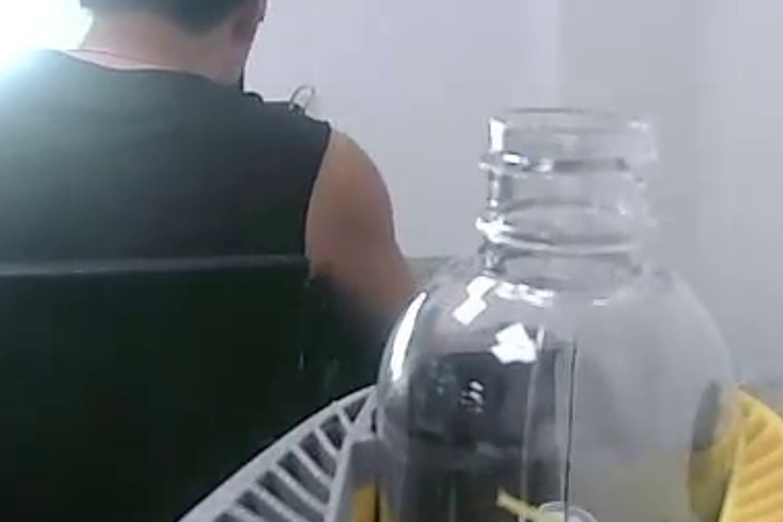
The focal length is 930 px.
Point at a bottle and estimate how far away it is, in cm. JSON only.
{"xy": [555, 370], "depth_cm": 10.5}
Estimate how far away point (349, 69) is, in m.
1.840
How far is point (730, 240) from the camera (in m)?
1.341
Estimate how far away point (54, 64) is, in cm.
69.5
